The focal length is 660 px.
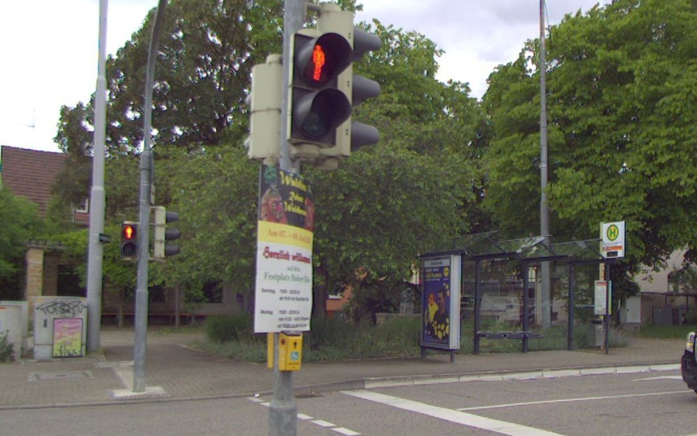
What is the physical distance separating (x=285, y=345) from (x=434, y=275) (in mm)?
11918

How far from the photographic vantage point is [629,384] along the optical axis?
11.2 metres

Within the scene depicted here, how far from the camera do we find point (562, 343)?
58.2 feet

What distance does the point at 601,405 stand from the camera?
8582 millimetres

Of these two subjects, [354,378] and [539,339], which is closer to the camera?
[354,378]

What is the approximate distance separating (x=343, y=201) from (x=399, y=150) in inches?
60.1

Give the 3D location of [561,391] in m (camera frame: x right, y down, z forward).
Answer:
(3.34, 2.60, 10.11)

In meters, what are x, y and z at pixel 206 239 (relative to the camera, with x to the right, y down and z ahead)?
(-3.09, 0.48, 14.64)

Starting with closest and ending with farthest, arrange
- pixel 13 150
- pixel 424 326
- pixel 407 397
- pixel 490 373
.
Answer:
pixel 407 397, pixel 490 373, pixel 424 326, pixel 13 150

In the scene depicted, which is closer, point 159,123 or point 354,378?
point 354,378

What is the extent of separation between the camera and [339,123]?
3746mm

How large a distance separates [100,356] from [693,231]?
17636mm

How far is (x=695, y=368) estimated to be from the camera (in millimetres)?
9217

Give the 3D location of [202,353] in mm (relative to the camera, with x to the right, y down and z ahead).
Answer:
(-3370, 3018, 15350)

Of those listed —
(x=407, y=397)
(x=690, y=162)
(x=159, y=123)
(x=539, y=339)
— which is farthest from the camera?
(x=159, y=123)

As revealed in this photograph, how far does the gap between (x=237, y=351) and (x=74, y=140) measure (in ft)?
60.2

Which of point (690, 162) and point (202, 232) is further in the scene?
point (690, 162)

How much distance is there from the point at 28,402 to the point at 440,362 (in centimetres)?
755

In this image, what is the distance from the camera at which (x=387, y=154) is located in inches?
541

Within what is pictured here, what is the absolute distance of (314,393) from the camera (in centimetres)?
1043

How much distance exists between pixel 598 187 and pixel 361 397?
14222mm

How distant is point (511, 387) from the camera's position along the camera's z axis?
1068cm

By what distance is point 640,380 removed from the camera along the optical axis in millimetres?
11321
